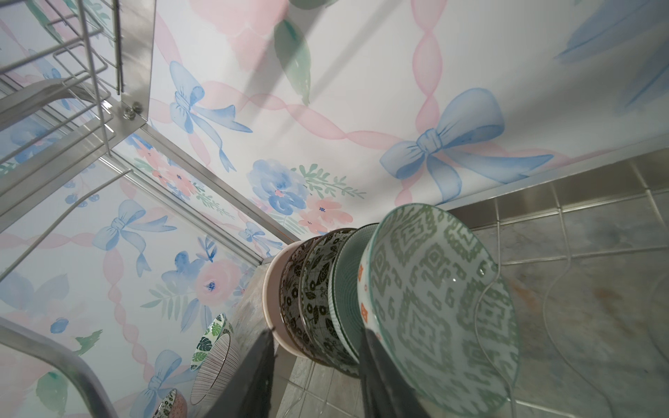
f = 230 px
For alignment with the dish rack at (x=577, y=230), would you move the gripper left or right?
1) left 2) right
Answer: 2
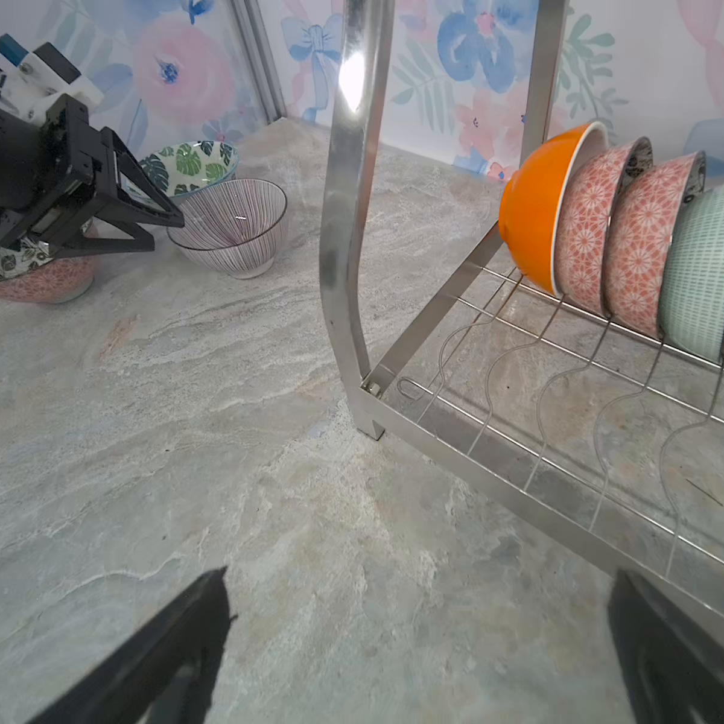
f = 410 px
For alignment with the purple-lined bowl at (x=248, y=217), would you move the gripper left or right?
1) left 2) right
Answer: 1
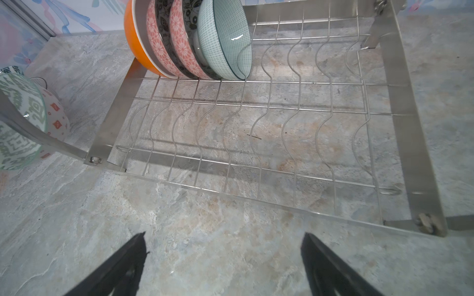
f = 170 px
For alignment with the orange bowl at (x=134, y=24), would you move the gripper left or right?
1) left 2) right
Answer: 1
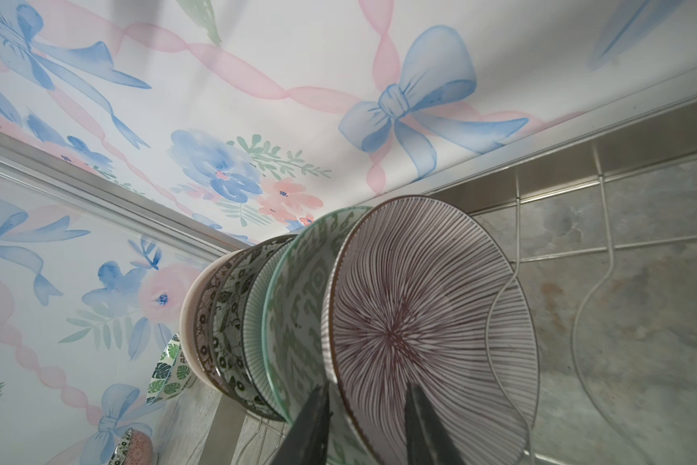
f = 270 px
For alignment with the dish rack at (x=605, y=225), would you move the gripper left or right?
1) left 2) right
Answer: 2
